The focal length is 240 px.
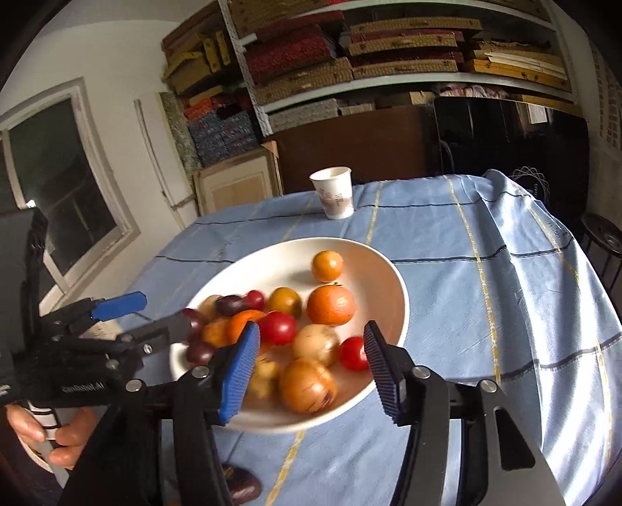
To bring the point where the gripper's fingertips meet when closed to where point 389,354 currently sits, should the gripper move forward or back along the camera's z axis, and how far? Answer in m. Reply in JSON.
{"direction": "back", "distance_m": 0.037}

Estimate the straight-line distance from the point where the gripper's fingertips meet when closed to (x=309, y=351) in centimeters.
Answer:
6.6

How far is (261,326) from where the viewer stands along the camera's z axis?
19.7 cm

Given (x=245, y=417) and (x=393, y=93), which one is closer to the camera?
(x=245, y=417)

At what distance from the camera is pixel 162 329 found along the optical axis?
119mm

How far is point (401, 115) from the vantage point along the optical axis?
35.98 inches

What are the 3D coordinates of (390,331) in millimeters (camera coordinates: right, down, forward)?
(65, 55, 191)

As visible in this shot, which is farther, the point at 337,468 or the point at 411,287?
the point at 411,287

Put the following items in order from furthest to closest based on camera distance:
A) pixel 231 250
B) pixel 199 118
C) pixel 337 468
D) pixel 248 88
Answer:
pixel 199 118 → pixel 248 88 → pixel 231 250 → pixel 337 468

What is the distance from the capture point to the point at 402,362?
3.42 inches

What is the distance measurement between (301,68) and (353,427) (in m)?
1.338

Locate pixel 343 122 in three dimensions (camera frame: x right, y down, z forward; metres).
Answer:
(0.154, -0.710, 1.036)

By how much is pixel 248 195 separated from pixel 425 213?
1.171 m

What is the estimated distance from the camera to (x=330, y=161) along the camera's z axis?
1.164m

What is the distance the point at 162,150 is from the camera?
3.937 ft

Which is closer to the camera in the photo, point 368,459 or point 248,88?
point 368,459

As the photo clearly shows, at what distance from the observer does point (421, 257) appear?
0.288 metres

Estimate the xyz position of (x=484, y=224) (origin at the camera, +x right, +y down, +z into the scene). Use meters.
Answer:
(0.263, -0.063, 0.294)

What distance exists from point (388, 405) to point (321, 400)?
0.268 ft

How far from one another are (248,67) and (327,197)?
3.633 ft

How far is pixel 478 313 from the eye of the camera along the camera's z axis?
19.6 cm

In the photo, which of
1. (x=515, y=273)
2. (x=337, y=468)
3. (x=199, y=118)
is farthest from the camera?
(x=199, y=118)

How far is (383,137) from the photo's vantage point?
3.307 ft

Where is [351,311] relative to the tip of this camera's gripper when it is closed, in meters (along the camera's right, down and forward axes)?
(0.034, 0.005, 0.083)

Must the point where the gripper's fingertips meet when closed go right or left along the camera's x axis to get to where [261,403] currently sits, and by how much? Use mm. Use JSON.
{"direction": "left", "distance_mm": 40}

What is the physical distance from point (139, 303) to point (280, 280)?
183mm

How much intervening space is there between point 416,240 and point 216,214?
22.17 inches
